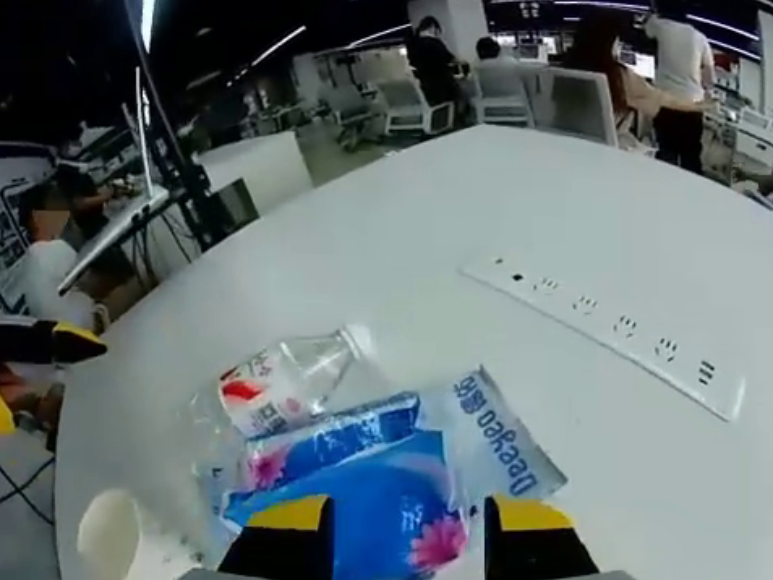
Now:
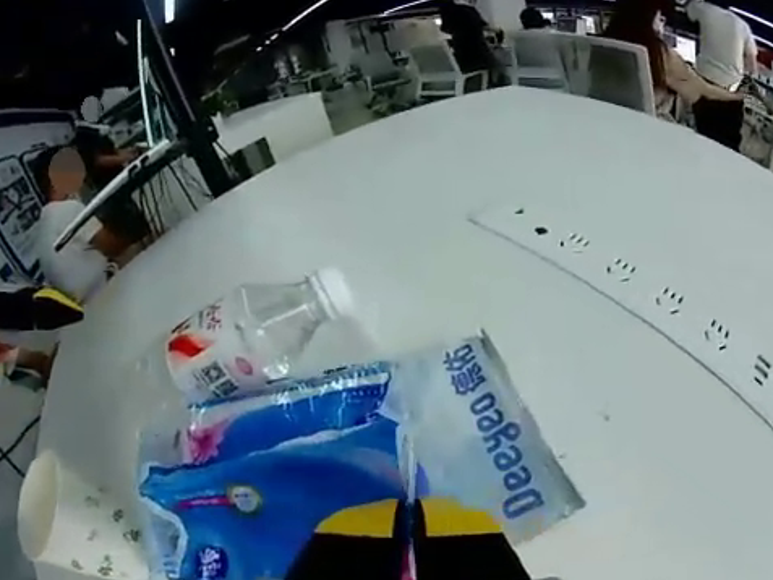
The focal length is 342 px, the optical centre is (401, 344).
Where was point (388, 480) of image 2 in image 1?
[435, 477]
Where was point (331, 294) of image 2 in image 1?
[359, 344]
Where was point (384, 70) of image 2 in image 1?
[353, 104]
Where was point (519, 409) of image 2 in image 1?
[514, 419]
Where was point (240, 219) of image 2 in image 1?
[244, 269]
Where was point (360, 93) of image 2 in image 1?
[329, 127]
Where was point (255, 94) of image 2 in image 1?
[227, 131]
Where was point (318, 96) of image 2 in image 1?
[291, 134]
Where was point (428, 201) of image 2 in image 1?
[419, 254]
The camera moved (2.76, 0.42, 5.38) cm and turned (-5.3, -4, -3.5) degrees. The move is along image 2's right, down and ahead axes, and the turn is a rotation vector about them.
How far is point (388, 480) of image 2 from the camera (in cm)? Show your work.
In image 1: (435, 477)
Lens distortion: too large to triangulate
Depth by eye: about 12.0 cm
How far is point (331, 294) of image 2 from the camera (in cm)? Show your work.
In image 1: (359, 344)
Lens distortion: small
With the camera's turn undone = (359, 344) rotated by (5.3, 4, 3.5) degrees = (384, 311)
Shift in x = 384 - 331 = 53 px
Pixels from centre = 384 - 401 = -17 px
Depth = (focal length * move right - pixels from centre * move ahead) / shift = (342 * 2.76 - (-17) * 5.38) / 53 = (943.92 - (-91.46)) / 53 = 1035.38 / 53 = 19.5 cm
